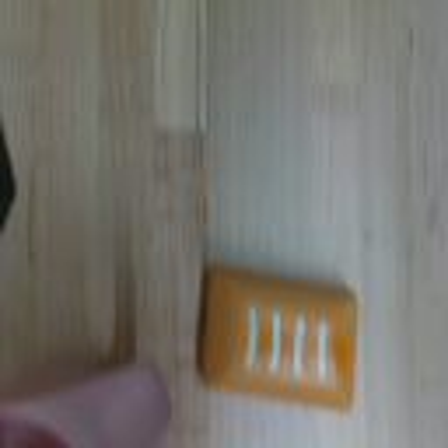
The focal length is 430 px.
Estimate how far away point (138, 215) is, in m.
0.269
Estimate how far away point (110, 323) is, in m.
0.265
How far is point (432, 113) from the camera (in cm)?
28.4
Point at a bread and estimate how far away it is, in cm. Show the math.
Pixel: (281, 337)
Endpoints: (205, 324), (356, 351)
Size in the image = sqrt((356 - 205)**2 + (351 - 324)**2) = 153 px
Actual size ~ 9.0 cm
Depth = focal length * actual size / size in the image = 430 * 9.0 / 153 = 25.3 cm
